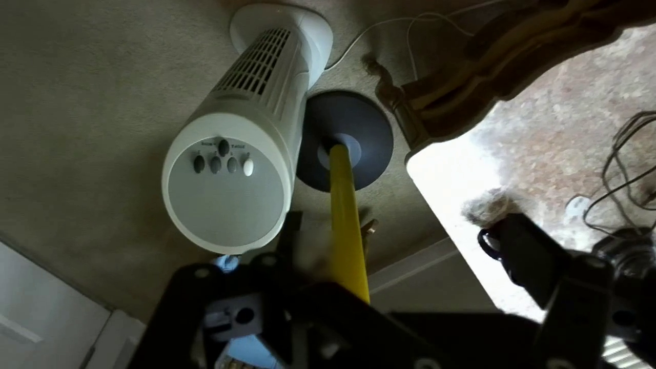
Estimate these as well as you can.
### Of the grey panel at x=225, y=205 and the yellow post at x=344, y=215, which one is farther from the camera?
yellow post

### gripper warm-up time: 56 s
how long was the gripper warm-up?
56 s

### Find the distance between pixel x=160, y=277 and the camera. In cm, please. No need to be exact. Just the number.
149

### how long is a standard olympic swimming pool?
An Olympic pool is 50 metres long.

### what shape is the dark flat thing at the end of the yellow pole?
It's round, like a disc.

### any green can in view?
No, none visible.

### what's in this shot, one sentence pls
A robot or gripper camera view of a white appliance with a vented side and a few buttons, a yellow pole by a dark disc, some carved wood and loose cables.

### From the camera's point of view, which is nearer: pixel x=501, y=156 or pixel x=380, y=202?
pixel x=501, y=156

### What is the direct line distance between pixel x=160, y=277 and pixel x=346, y=147, in cm? No need to be exact. Just the number.
93

